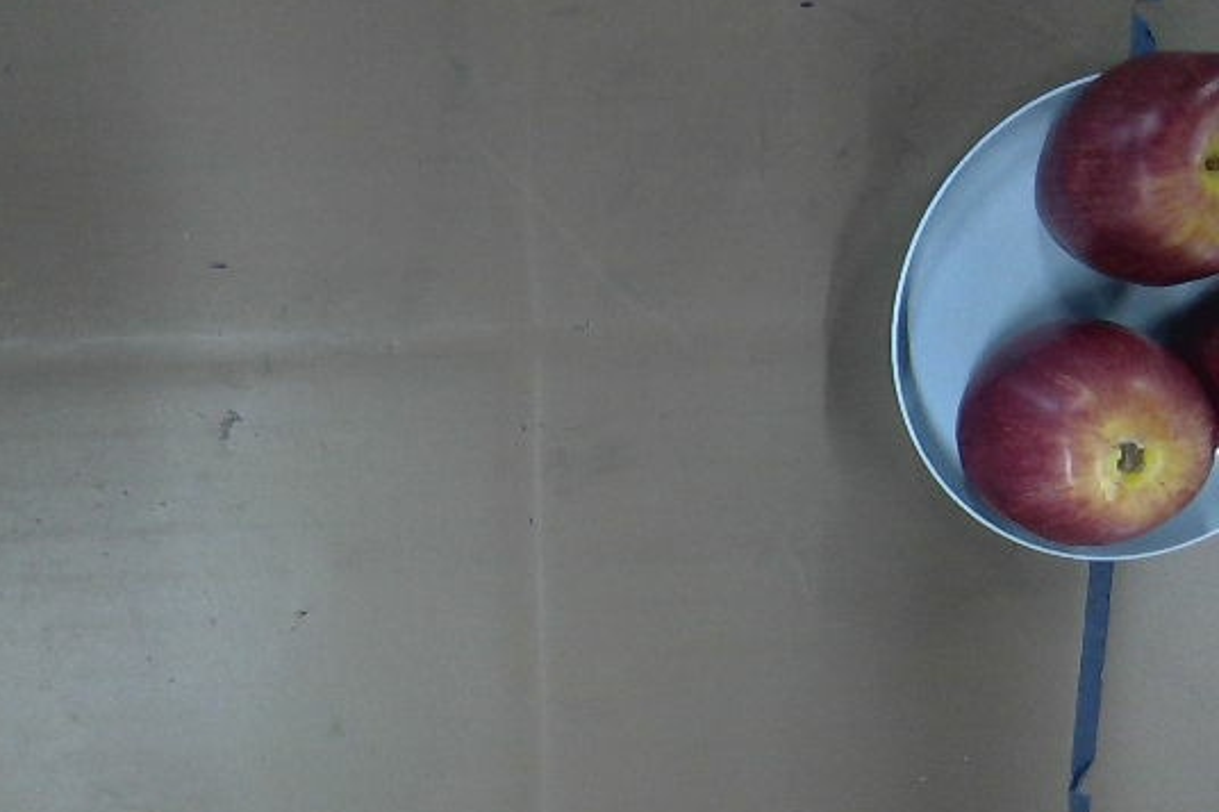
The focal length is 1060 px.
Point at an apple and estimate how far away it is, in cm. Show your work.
Pixel: (1085, 424)
Edge pixels: (1037, 532), (1137, 333)
Apparent size = √((1137 - 1037)² + (532 - 333)²) = 223 px
Actual size ≈ 7.6 cm
Depth = focal length · actual size / apparent size = 1060 · 7.6 / 223 = 36.1 cm
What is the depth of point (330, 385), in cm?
41.6
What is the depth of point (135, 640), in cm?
43.6
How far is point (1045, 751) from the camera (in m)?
0.455
